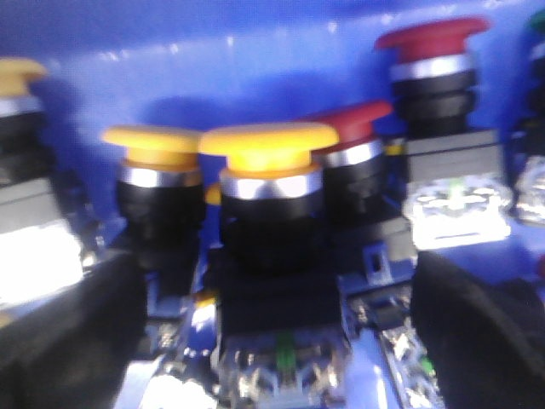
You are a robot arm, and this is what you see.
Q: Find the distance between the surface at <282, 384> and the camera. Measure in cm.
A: 11.5 centimeters
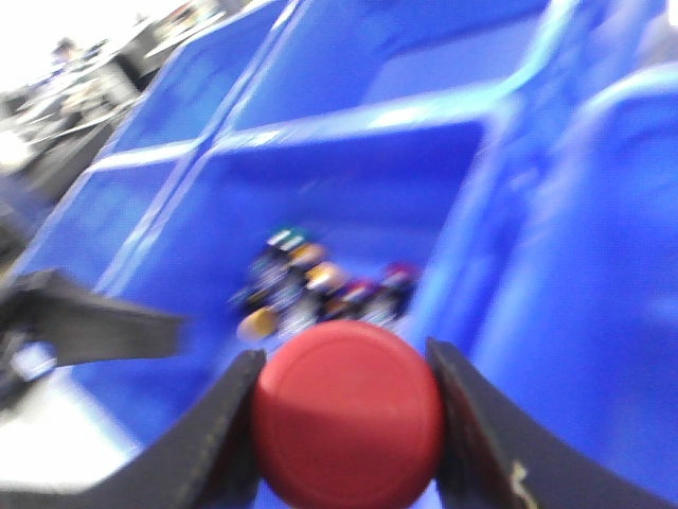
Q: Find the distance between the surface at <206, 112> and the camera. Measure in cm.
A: 108.8 centimeters
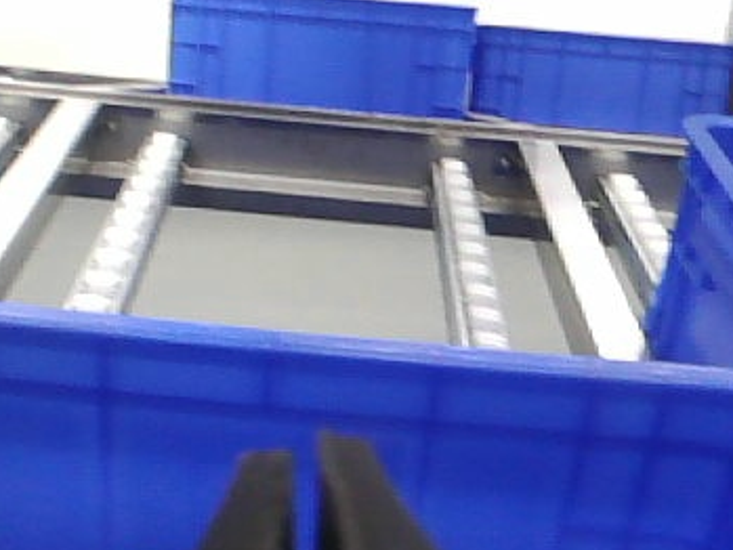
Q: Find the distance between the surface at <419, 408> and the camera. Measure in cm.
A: 43.7 centimeters
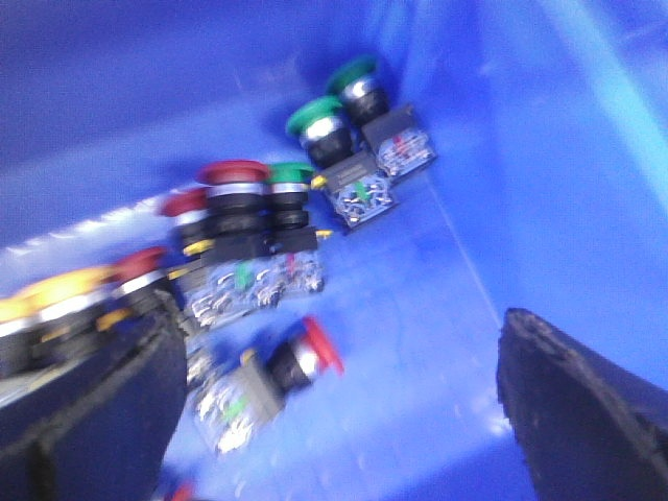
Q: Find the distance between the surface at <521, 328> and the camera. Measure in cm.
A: 9.7 centimeters
